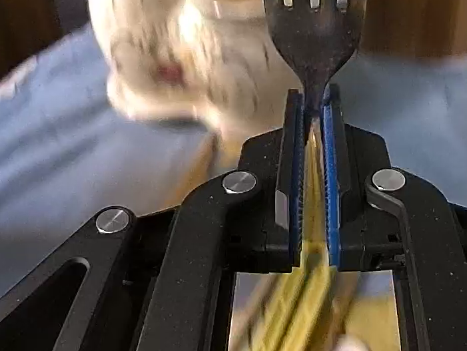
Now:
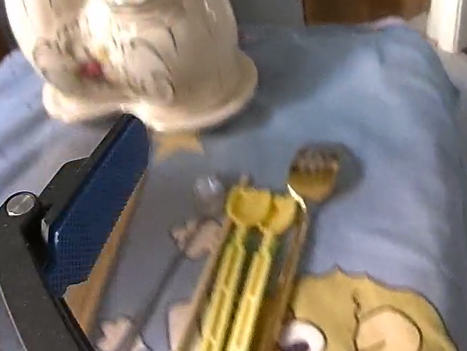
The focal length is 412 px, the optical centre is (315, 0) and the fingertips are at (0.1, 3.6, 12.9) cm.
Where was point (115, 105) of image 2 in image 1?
[187, 108]
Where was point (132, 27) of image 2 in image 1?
[227, 40]
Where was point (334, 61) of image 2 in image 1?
[404, 97]
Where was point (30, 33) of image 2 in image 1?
[112, 24]
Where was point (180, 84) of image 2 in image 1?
[262, 100]
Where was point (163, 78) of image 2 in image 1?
[248, 93]
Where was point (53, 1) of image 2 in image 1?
out of view
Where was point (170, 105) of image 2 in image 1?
[249, 119]
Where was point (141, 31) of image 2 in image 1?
[236, 45]
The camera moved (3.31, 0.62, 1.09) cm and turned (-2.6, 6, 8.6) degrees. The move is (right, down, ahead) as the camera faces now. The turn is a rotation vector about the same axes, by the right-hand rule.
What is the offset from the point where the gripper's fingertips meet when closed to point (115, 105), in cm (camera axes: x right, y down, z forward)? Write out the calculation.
In image 1: (187, 108)
Lens distortion: too large to triangulate
Depth ~ 27.3 cm
Right of the camera ~ -14.8 cm
Down from the camera ~ 7.7 cm
Offset = (right, down, depth) - fingertips = (-14.8, 7.7, 27.3) - (0.1, 3.6, 12.9) = (-14.9, 4.1, 14.4) cm
Between the fingers? no
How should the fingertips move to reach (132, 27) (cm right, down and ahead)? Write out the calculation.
In image 1: (227, 40)
Lens distortion: too large to triangulate
Depth ~ 22.5 cm
Right of the camera ~ -10.7 cm
Down from the camera ~ 1.6 cm
Offset = (right, down, depth) - fingertips = (-10.7, 1.6, 22.5) - (0.1, 3.6, 12.9) = (-10.8, -2.0, 9.6) cm
Between the fingers? no
